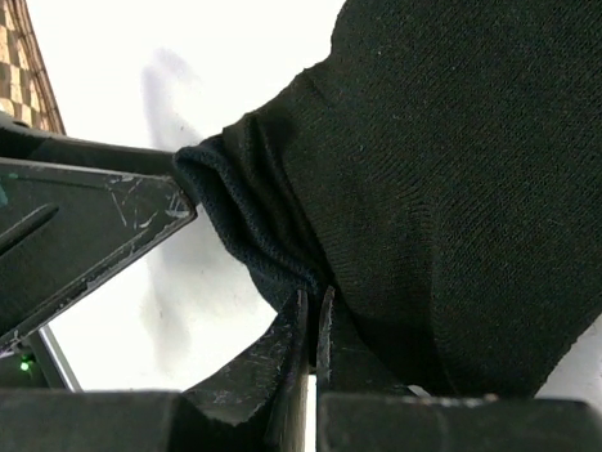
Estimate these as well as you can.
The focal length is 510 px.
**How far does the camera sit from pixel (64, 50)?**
0.294 m.

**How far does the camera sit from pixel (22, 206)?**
0.143 m.

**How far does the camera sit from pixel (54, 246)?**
0.146 m.

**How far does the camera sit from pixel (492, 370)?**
0.102 m.

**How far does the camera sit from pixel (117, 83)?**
0.248 m.

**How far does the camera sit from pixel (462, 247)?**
0.101 m.

